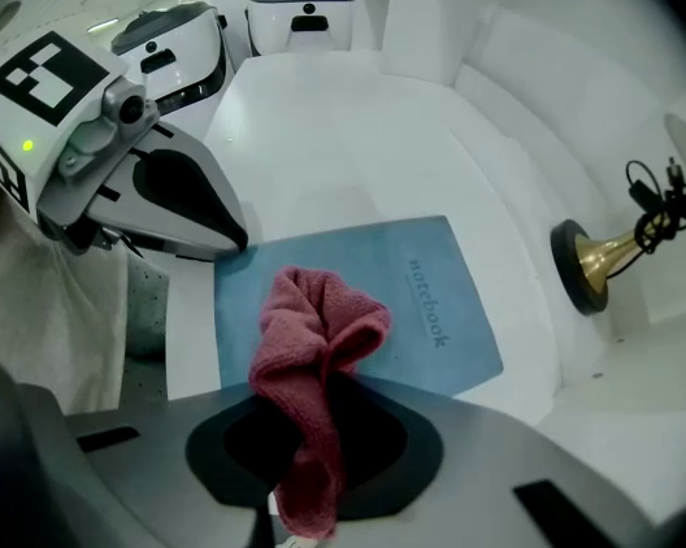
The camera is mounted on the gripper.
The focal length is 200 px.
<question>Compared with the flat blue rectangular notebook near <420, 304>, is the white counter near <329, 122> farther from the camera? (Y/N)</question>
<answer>Y.</answer>
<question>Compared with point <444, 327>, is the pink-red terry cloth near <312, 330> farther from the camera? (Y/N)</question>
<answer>N.</answer>
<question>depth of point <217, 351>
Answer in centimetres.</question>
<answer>12.2cm.</answer>
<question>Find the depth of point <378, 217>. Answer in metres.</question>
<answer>0.185m.</answer>
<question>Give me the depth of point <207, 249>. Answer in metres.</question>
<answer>0.113m.</answer>
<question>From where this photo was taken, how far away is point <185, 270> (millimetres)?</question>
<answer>142mm.</answer>
